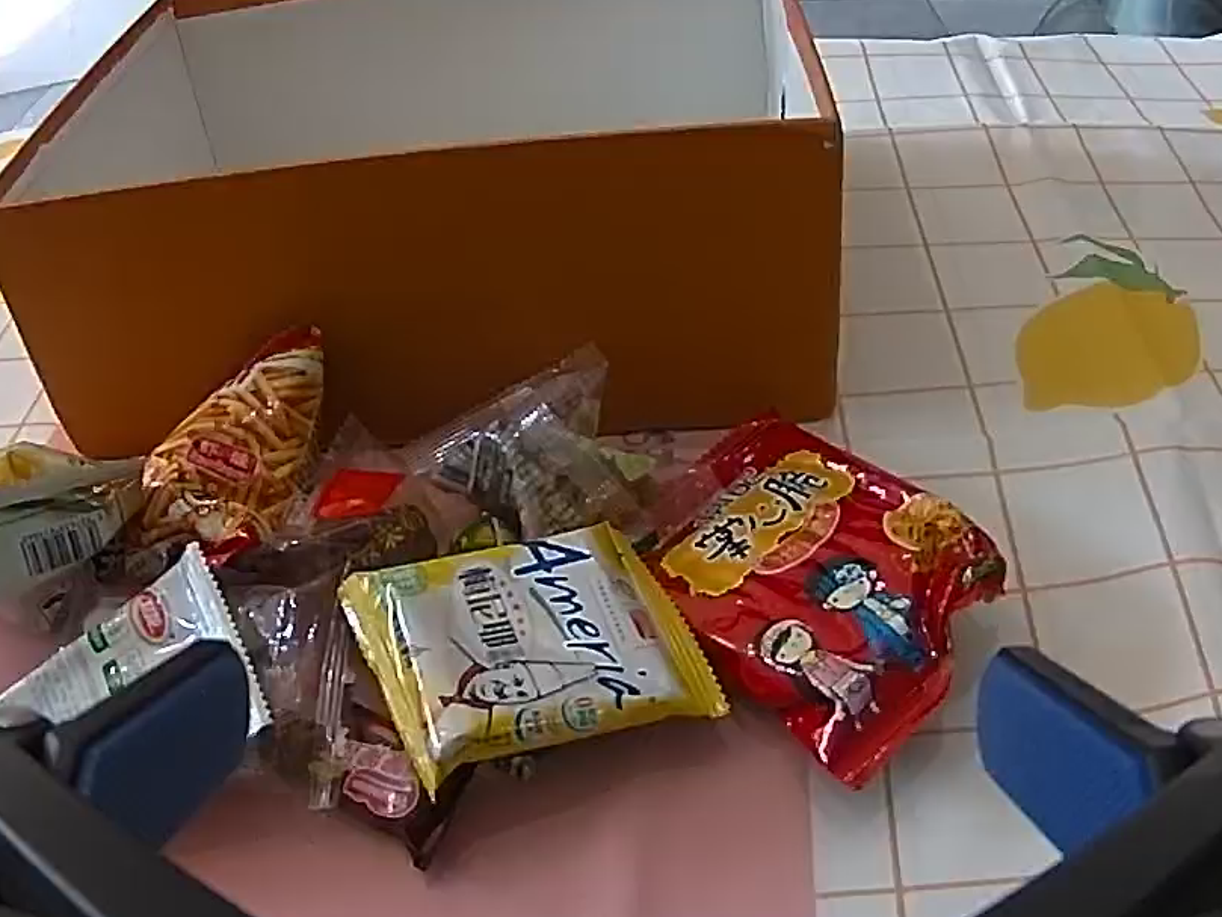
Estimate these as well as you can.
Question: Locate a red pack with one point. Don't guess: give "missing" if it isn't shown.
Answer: x=823, y=591

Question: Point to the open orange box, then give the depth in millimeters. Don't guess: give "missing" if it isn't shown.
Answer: x=426, y=257, 351 millimetres

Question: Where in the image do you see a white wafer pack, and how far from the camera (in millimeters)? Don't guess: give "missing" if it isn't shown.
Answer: x=104, y=650, 292 millimetres

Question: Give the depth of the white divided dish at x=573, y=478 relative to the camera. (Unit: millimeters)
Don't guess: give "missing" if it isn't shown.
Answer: missing

